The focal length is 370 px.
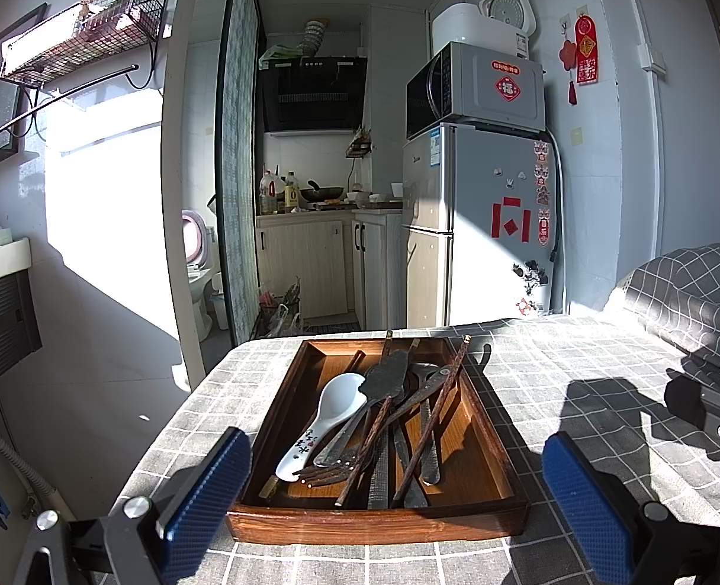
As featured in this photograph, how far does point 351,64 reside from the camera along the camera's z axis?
2145 millimetres

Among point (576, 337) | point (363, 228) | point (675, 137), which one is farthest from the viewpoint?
point (363, 228)

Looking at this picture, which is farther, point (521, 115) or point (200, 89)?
point (200, 89)

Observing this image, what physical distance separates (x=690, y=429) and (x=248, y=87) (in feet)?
7.444

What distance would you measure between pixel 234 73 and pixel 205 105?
117.2 centimetres

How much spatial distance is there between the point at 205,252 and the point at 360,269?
1051 mm

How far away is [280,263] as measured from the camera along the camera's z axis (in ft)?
7.166

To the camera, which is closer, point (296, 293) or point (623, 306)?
point (623, 306)

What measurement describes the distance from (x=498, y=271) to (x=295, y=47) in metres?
2.344

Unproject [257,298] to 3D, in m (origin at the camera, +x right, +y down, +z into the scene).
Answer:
(-0.618, 0.026, 2.142)

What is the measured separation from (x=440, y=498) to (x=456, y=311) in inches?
33.56

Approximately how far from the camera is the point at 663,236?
80.0cm

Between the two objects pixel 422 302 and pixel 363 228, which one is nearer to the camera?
pixel 422 302

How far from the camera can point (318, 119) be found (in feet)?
8.024

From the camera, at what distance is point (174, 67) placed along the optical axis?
23.06 inches

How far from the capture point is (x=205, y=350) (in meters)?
1.912

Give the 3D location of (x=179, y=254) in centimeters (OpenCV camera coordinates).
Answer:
(-38.7, -8.8, 70.8)

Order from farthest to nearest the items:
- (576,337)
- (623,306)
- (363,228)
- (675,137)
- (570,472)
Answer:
(363,228) → (675,137) → (623,306) → (576,337) → (570,472)

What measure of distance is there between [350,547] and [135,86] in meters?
0.805

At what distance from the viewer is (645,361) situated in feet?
1.208

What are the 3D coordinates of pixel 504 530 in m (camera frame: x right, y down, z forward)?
(0.082, 0.137, 0.165)

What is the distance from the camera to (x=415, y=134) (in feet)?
3.653

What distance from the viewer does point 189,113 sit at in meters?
2.276
